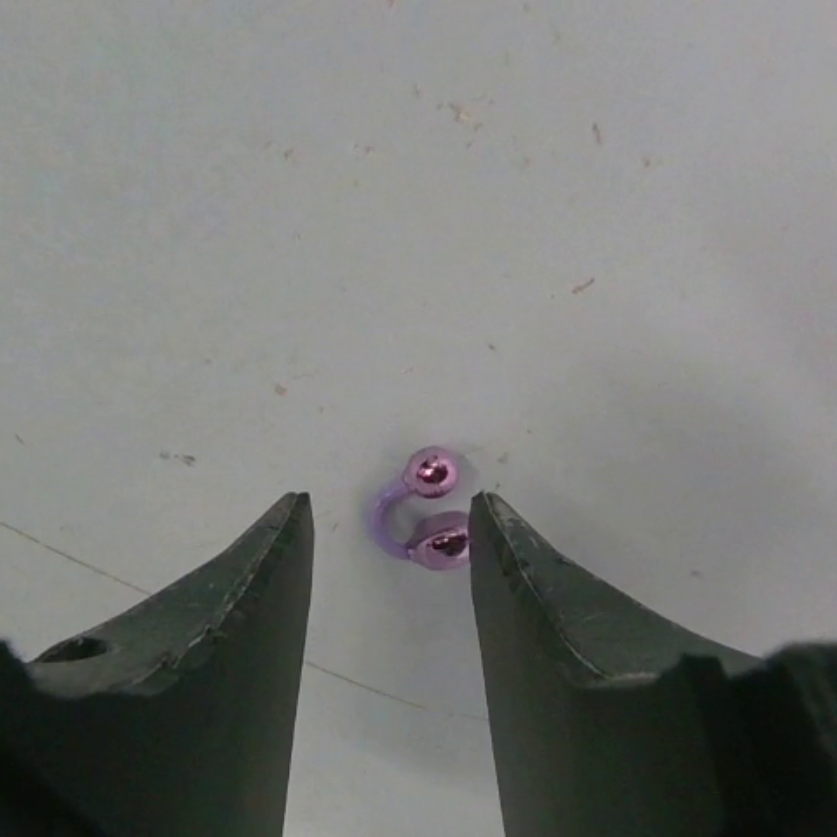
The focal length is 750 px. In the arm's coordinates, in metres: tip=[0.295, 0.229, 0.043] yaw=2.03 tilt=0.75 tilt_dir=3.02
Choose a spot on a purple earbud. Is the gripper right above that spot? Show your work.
Purple earbud: at (433, 548)
Spot straight below the gripper: (327, 460)
Error right in the picture ≈ 0.026 m
Error up in the picture ≈ -0.026 m
Picture right, in the arm's axes = (cos(yaw), sin(yaw)) = (cos(2.03), sin(2.03)) = (-0.443, 0.896)
Picture up, in the arm's axes = (-sin(yaw), cos(yaw)) = (-0.896, -0.443)
Move = error right × picture right + error up × picture up = 0.026 × (-0.443, 0.896) + (-0.026) × (-0.896, -0.443) = (0.012, 0.035) m
Target = tip + move = (0.295, 0.229) + (0.012, 0.035) = (0.307, 0.264) m
Length of the move = √(0.012² + 0.035²) = 0.037 m
Lined up (within 0.02 m)? 0.037 ≥ 0.02, so no
